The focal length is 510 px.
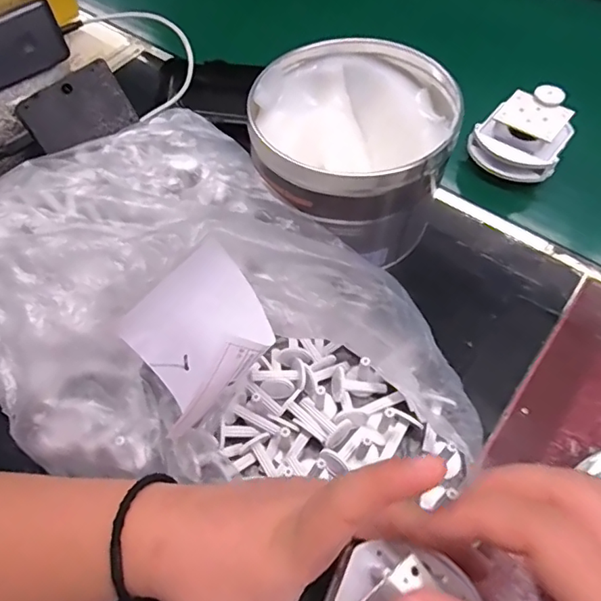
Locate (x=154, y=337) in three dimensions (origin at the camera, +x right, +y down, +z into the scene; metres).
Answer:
(-0.082, 0.020, 0.278)

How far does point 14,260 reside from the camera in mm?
275

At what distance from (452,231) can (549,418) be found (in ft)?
0.461

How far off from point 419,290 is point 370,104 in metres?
0.134

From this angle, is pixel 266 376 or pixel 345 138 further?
pixel 345 138

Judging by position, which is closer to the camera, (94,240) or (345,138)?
(94,240)

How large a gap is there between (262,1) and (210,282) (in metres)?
1.093

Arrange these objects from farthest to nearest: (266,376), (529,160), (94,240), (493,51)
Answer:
(493,51)
(529,160)
(266,376)
(94,240)

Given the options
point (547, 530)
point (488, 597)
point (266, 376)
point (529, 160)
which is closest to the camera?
point (547, 530)

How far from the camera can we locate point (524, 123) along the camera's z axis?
397 millimetres

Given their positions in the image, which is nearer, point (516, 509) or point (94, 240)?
point (516, 509)

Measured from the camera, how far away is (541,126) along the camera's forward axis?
39.3 centimetres

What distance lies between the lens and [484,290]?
0.367 m

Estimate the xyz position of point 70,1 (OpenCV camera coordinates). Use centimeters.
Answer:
(-22.6, -29.5, 46.5)

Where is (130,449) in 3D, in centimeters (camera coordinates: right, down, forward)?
(-10.0, 8.7, 29.4)

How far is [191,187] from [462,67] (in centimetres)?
62.4

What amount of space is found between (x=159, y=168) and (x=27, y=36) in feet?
0.591

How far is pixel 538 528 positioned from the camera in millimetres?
171

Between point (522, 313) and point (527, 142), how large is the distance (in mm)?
136

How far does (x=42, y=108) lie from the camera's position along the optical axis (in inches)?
13.94

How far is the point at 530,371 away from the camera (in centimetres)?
33.7

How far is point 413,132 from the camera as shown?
1.151 ft

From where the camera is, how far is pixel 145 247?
0.269 meters
